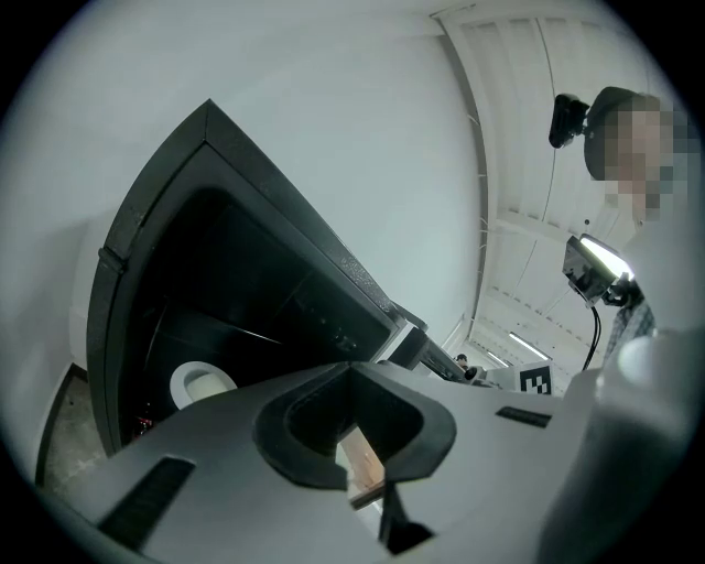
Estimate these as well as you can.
Does the camera see the spot at [347, 191] from a shorter distance than the spot at [321, 235]? -> Nope.
How far into the scene is the spot at [440, 195], counting from the camera? -> 101.6 cm.
How much distance separates the camera from the spot at [464, 188]? -> 120.3 cm.
The spot at [378, 204] and the spot at [285, 158]: which one is nearer to the camera? -> The spot at [285, 158].
Range to the spot at [488, 163]? -> 111.5 cm.
How far is the spot at [378, 204] located from the spot at [464, 188]? -> 109.8 cm.
How far off is the spot at [440, 195] from the spot at [285, 158]? -> 104.1 cm.
